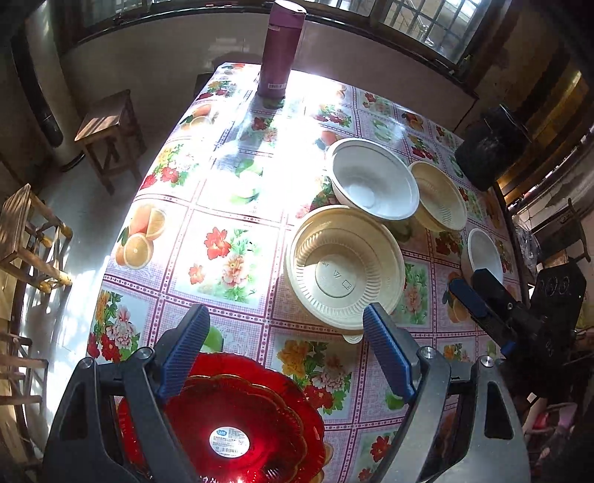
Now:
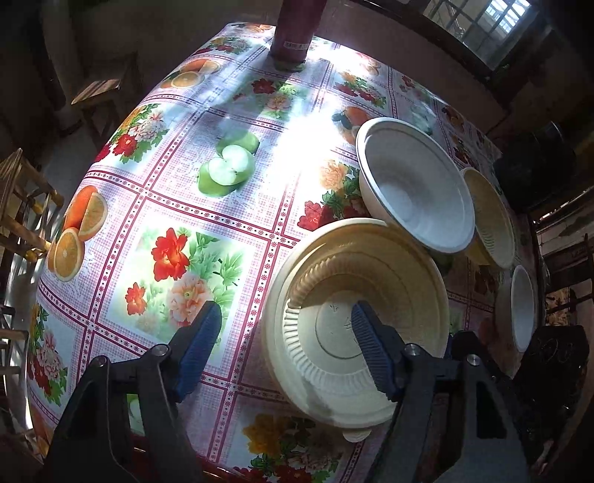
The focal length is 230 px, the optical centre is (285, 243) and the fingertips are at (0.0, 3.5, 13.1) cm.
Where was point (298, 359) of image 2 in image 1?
[307, 297]
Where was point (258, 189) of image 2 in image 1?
[267, 198]
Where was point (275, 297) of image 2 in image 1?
[287, 261]
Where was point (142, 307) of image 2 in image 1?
[201, 278]
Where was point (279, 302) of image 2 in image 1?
[290, 264]
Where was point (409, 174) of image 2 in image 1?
[370, 174]
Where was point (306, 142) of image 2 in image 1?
[294, 163]
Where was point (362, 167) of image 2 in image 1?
[331, 176]
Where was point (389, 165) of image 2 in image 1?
[354, 171]
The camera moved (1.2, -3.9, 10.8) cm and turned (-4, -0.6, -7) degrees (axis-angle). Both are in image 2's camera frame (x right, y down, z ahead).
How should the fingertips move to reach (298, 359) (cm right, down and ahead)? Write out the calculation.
Match in image 1: (307, 297)
Lens distortion: too large to triangulate
Estimated depth ≈ 15.4 cm
Right of the camera ≈ 0.9 cm
Down from the camera ≈ 8.5 cm
From the fingertips = (right, down, depth) − fingertips = (0.9, 8.5, 15.4) − (0.0, 3.5, 13.1) = (0.9, 5.0, 2.3) cm
Between the fingers? no
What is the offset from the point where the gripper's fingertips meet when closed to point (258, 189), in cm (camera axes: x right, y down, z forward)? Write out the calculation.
Match in image 1: (267, 198)
Lens distortion: small
Corrected for the turn = (267, 198) rotated by (4, 0.6, 7) degrees = (276, 179)
Shift in x = 276 − 258 = 18 px
Pixels from centre = 276 − 285 = -9 px
Depth = (focal length × move right − pixels from centre × move ahead) ÷ shift = (230 × 1.2 − (-9) × 10.8) ÷ 18 = (276 − (-97.2)) ÷ 18 = 373.2 ÷ 18 = 20.7 cm
Right of the camera ≈ -2.5 cm
Down from the camera ≈ -5.0 cm
From the fingertips = (right, down, depth) − fingertips = (-2.5, -5.0, 20.7) − (0.0, 3.5, 13.1) = (-2.5, -8.5, 7.6) cm
Between the fingers? no
